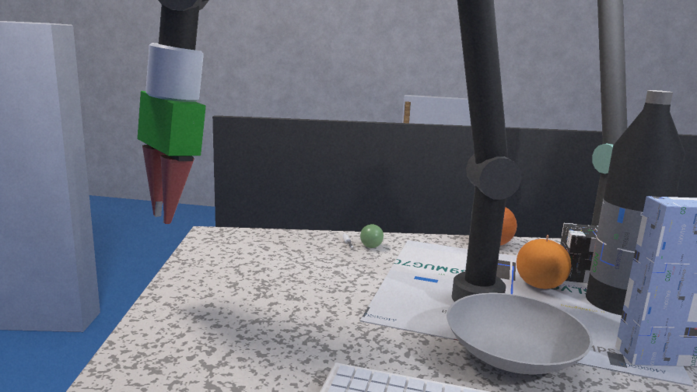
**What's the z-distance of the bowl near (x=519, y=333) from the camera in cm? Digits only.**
68.9

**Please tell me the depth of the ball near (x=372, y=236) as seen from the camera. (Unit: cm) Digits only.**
94.6

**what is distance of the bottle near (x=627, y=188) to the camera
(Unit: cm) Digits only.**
72.0

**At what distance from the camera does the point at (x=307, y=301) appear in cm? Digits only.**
76.0

